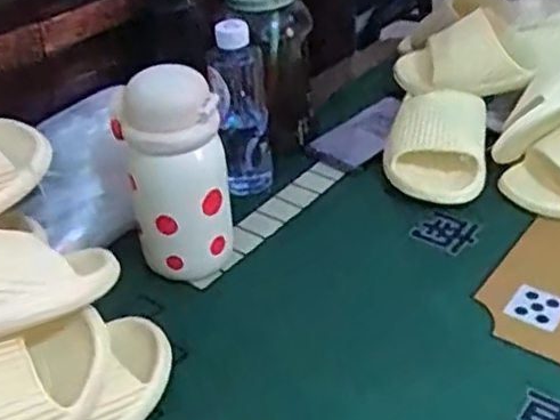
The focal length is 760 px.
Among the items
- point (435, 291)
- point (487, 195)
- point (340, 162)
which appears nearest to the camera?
point (435, 291)

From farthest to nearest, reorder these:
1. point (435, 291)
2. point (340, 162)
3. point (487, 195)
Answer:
point (340, 162) > point (487, 195) > point (435, 291)

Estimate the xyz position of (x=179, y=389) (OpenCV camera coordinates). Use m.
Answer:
(-0.077, 0.138, 0.583)

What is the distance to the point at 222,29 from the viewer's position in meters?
0.760

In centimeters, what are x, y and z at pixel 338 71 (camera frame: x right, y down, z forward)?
(8.6, -20.4, 111.1)

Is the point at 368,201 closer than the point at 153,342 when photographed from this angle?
No

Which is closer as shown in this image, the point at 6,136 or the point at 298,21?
the point at 6,136

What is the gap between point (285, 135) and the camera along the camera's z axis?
85.3cm

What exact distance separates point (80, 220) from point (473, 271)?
1.192ft

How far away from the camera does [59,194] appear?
0.686m

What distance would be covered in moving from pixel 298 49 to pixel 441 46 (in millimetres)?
191

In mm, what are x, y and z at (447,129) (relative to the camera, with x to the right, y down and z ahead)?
(181, -87, 815)

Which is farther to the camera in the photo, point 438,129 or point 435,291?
point 438,129

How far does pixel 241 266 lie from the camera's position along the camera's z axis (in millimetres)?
729

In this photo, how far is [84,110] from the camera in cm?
73.3

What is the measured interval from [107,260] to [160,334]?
0.097 m

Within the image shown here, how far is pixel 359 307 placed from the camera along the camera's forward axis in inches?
26.73

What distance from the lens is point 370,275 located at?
714mm

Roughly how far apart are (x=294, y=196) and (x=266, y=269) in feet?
0.451

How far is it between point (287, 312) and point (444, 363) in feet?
0.470

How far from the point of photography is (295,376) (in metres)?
0.609

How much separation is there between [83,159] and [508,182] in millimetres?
441

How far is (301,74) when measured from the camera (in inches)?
34.39
